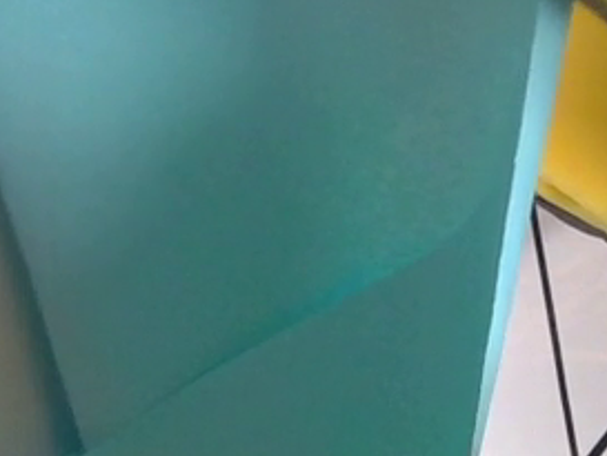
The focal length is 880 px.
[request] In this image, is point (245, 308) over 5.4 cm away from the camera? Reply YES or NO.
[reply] YES
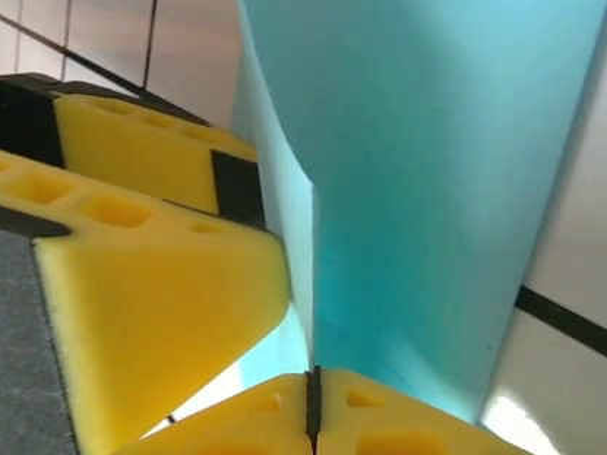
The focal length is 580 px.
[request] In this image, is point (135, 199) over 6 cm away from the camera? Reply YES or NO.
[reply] YES
